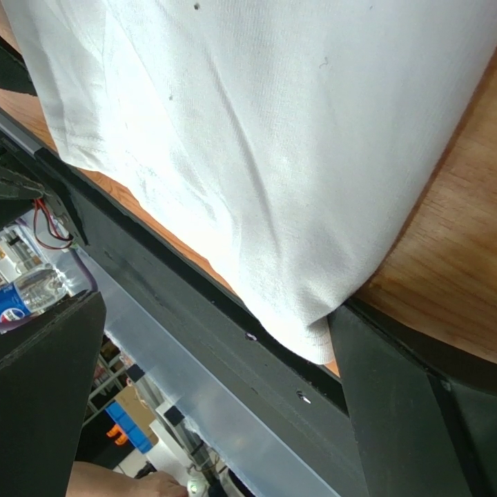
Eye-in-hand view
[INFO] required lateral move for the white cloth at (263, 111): right
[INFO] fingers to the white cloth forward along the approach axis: 17 mm
